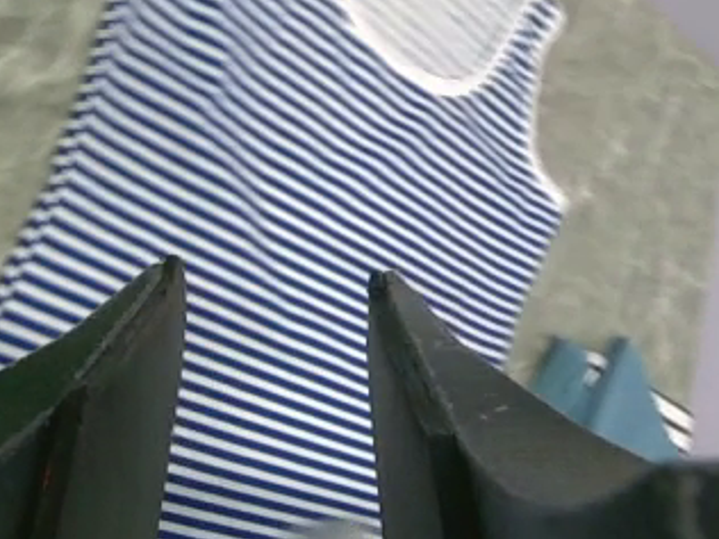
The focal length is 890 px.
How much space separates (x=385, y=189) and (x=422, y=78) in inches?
3.26

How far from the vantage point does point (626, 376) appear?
76.1 centimetres

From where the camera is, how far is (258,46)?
49.5 cm

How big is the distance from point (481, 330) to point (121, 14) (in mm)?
354

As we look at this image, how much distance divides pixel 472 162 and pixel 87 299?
1.020 feet

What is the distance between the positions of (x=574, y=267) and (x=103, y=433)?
2.241 feet

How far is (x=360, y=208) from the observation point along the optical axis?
1.848ft

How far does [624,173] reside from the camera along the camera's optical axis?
2.613 feet

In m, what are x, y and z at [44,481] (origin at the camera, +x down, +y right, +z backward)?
(0.018, -0.027, -0.076)

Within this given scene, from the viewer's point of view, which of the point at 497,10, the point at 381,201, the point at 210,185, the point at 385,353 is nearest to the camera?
the point at 385,353

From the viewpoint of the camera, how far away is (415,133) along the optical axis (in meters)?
0.59

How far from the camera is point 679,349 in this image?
893 millimetres

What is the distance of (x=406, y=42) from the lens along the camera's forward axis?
0.58m

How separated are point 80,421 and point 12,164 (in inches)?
13.70

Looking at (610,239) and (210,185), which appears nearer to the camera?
(210,185)

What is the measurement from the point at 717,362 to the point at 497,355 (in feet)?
1.16

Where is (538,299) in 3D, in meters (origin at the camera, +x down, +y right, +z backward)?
(0.022, 0.139, -0.713)

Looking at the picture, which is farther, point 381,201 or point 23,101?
point 381,201

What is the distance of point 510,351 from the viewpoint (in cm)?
69.0

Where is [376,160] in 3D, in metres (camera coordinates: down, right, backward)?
(-0.070, 0.011, -0.570)

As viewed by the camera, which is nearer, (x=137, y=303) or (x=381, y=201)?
(x=137, y=303)

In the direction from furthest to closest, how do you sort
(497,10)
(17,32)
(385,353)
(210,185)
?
1. (497,10)
2. (210,185)
3. (17,32)
4. (385,353)

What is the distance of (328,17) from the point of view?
530mm
